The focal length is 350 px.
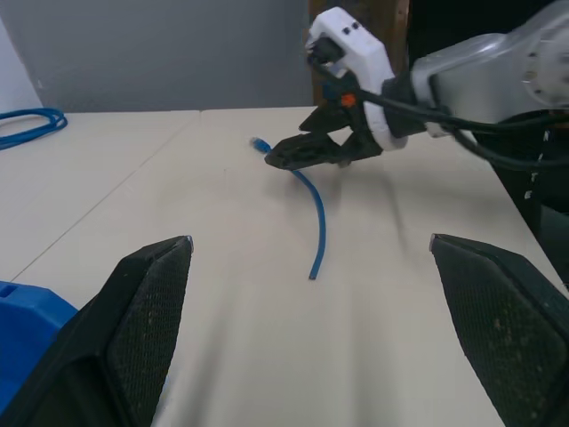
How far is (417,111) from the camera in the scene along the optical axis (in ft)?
0.792

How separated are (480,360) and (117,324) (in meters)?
0.077

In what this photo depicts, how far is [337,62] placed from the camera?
273 mm

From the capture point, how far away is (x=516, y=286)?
67 mm

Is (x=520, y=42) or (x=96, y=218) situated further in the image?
(x=96, y=218)

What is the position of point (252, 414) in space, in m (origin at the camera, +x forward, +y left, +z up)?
(0.189, 0.018, -0.108)

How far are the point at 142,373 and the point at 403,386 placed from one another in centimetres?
17.0

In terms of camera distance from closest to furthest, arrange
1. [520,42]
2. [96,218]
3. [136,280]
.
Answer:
[136,280], [520,42], [96,218]

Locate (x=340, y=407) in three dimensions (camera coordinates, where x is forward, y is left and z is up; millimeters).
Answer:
(188, -30, -104)

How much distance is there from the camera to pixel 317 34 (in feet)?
0.888

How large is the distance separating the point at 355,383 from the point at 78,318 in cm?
17.5

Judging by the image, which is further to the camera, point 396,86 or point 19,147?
point 19,147

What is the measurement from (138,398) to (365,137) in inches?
9.97

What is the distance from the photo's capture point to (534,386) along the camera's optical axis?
0.204 feet

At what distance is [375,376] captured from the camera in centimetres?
20.1

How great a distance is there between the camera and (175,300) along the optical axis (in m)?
0.088

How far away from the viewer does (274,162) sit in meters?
0.330

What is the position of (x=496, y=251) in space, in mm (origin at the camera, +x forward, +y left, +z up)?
(80, -48, -8)

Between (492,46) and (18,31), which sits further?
(18,31)

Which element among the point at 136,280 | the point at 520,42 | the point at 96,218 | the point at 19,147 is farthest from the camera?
the point at 19,147

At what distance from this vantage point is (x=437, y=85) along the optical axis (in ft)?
0.804

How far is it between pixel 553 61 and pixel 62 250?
41.3cm

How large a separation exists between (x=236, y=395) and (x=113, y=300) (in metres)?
0.159
